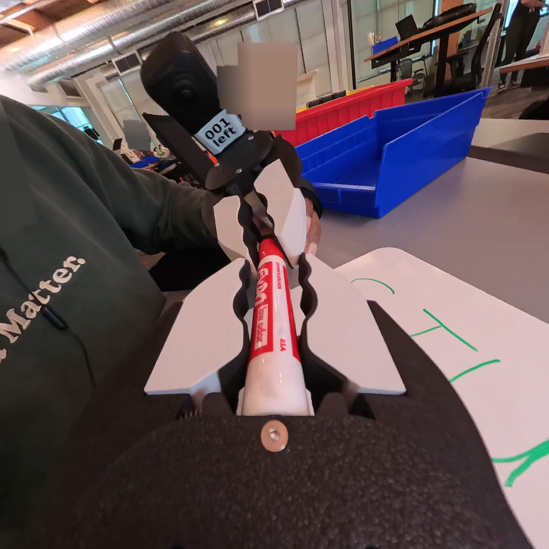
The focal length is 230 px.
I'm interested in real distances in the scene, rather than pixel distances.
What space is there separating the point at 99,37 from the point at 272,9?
3.376 meters

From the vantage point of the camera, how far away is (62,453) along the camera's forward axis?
0.539 feet

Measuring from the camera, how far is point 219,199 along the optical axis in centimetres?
20.0

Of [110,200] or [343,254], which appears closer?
[343,254]

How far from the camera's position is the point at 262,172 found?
181 millimetres

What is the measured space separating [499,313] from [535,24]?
5114 mm

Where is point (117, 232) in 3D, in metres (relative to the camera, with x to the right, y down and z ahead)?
(-0.202, -0.055, 0.296)

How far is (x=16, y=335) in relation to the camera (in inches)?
6.43

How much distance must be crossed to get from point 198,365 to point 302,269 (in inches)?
2.69

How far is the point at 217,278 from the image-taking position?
107 millimetres

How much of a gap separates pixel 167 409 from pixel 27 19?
6431 mm

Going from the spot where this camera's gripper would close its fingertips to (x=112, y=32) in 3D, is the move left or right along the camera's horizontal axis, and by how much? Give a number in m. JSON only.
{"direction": "left", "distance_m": 2.783}

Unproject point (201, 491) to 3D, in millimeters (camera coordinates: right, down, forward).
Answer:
(-13, 40, 42)

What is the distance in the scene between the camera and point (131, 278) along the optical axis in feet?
0.918

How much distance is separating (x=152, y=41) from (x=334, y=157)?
21.745 ft

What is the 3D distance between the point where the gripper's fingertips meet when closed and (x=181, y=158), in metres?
0.949

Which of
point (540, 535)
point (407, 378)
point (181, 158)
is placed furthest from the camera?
point (181, 158)

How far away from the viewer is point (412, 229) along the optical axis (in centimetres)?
30.2

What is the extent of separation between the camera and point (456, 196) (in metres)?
0.338

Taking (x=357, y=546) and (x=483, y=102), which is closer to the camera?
(x=357, y=546)

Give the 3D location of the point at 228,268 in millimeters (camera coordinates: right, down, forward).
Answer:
(-22, -3, 113)

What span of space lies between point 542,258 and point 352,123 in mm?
432

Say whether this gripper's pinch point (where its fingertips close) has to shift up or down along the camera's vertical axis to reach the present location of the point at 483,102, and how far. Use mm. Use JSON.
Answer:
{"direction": "up", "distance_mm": 272}

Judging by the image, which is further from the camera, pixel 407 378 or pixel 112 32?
pixel 112 32

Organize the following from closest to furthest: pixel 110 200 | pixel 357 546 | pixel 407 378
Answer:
pixel 357 546 → pixel 407 378 → pixel 110 200

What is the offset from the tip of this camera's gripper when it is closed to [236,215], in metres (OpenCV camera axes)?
(-0.028, -0.037, 0.031)

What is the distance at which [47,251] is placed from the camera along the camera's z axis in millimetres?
204
